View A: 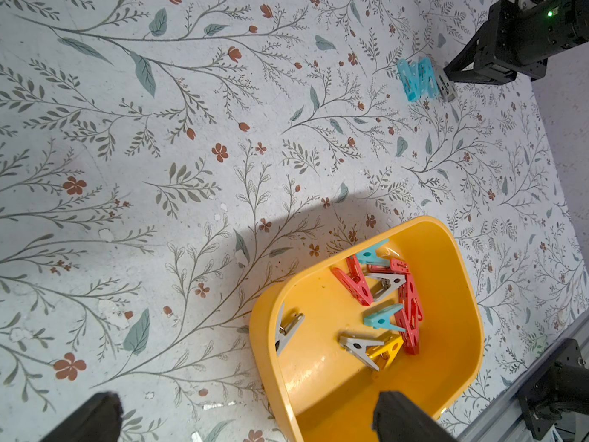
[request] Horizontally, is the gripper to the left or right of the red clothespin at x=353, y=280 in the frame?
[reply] left
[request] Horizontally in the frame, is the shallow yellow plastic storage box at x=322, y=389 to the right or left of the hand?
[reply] right
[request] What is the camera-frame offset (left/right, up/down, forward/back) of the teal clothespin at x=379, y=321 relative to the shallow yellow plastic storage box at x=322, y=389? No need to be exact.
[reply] right 3 inches, then up 2 inches, then forward 1 inch
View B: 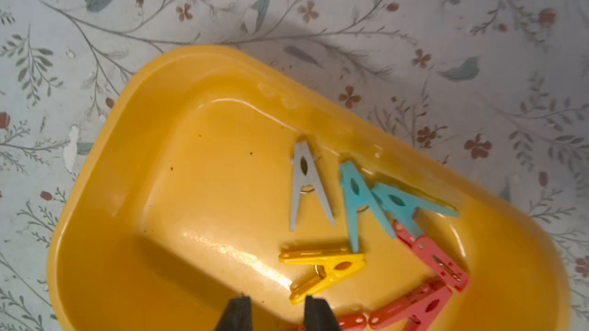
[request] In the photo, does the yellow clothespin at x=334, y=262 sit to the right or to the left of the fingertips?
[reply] right
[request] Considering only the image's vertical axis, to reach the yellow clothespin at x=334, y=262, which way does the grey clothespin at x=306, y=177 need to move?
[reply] down
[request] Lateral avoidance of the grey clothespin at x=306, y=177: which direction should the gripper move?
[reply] left
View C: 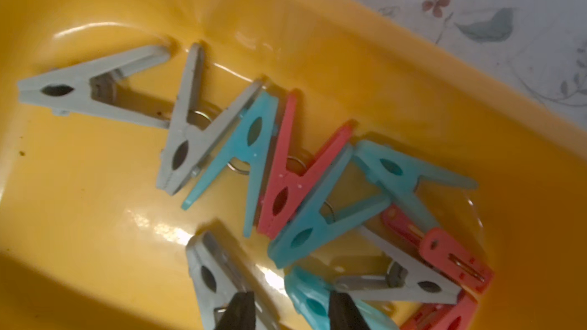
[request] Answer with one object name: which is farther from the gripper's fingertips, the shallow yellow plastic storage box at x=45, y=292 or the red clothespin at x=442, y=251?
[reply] the shallow yellow plastic storage box
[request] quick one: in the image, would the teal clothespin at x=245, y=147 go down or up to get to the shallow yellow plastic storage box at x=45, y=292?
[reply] down
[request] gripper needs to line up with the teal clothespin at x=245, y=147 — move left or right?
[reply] left
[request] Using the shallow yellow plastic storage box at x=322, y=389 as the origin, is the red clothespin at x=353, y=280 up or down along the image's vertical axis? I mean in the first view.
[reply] up
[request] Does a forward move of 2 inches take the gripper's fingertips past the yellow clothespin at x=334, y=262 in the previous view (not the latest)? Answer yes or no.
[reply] no
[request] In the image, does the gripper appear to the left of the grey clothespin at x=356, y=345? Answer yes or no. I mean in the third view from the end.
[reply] yes
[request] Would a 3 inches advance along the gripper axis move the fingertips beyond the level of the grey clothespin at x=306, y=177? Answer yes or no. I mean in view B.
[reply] no
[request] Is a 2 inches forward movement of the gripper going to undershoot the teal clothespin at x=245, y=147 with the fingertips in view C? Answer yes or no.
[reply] no
